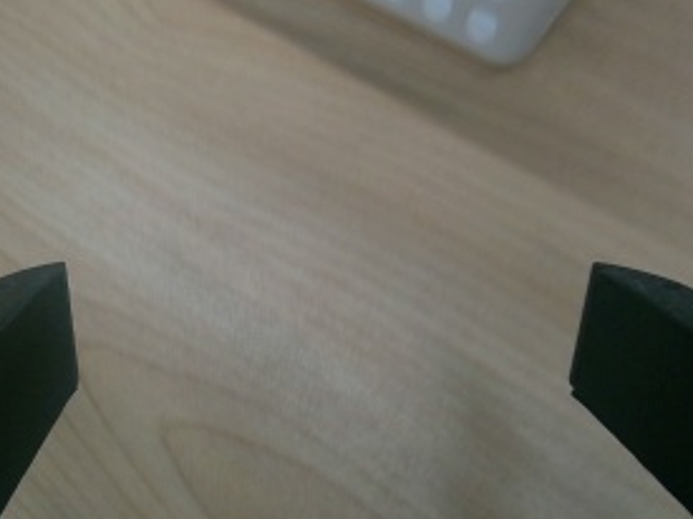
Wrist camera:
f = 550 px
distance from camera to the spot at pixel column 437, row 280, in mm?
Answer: 137 millimetres
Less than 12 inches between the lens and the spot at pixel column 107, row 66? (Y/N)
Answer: Y
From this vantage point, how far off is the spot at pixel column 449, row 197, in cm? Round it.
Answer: 15 centimetres
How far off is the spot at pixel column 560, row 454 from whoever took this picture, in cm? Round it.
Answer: 12 centimetres
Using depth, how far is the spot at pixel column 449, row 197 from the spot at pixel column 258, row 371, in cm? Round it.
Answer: 7 centimetres
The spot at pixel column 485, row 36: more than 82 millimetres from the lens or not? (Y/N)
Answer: Y
